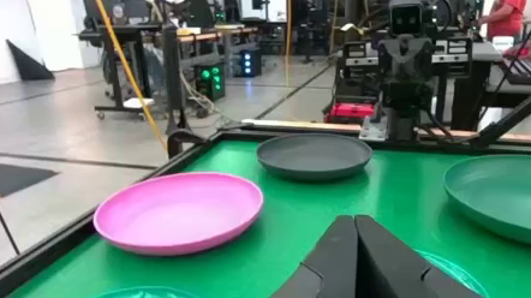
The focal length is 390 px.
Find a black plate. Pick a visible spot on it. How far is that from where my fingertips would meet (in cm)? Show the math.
Where the fingertips would meet: pixel (355, 240), depth ≈ 11.0 cm
Black plate: pixel (304, 156), depth ≈ 70.5 cm
Forward = object depth - fingertip depth = 70.5 - 11.0 = 59.5 cm
Right of the fingertips ≈ -3.7 cm
Down from the fingertips ≈ -4.8 cm
Straight-line distance = √(forward² + right² + down²) = √(59.5² + (-3.7)² + (-4.8)²) = 59.8 cm
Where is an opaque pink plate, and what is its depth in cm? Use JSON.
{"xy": [178, 214], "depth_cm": 50.4}
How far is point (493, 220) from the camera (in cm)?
43.2
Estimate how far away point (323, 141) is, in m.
0.746
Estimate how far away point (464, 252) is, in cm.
42.2
